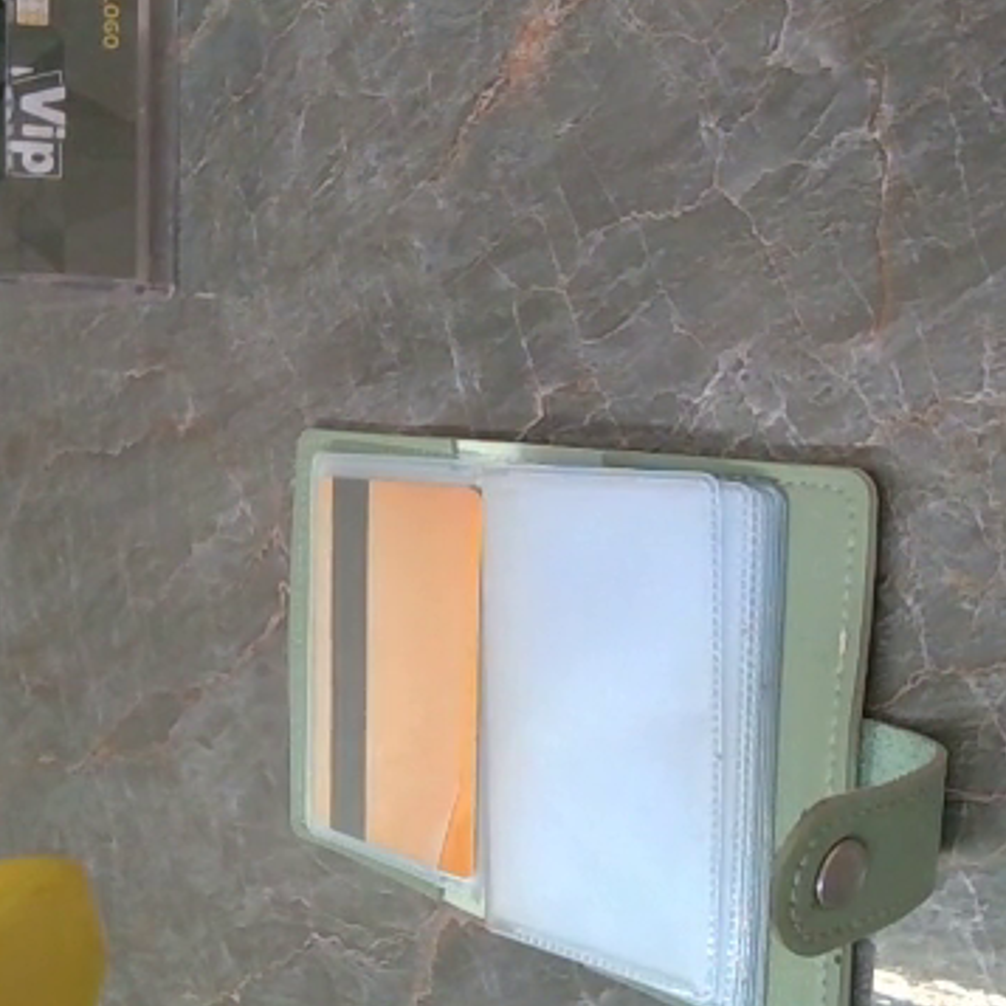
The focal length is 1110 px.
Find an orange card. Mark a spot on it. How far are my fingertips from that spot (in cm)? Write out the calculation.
Where the fingertips would meet: pixel (644, 909), depth: about 9.3 cm
Orange card: pixel (421, 663), depth: about 24.5 cm
Ahead = object depth - fingertip depth = 24.5 - 9.3 = 15.2 cm
Right of the fingertips: about -4.9 cm
Down from the fingertips: about 0.2 cm
Total distance = sqrt(ahead^2 + right^2 + down^2) = sqrt(15.2^2 + (-4.9)^2 + 0.2^2) = 16.0 cm
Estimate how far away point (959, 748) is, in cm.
17.4
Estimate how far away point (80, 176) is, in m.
0.311
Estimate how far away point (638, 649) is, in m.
0.204
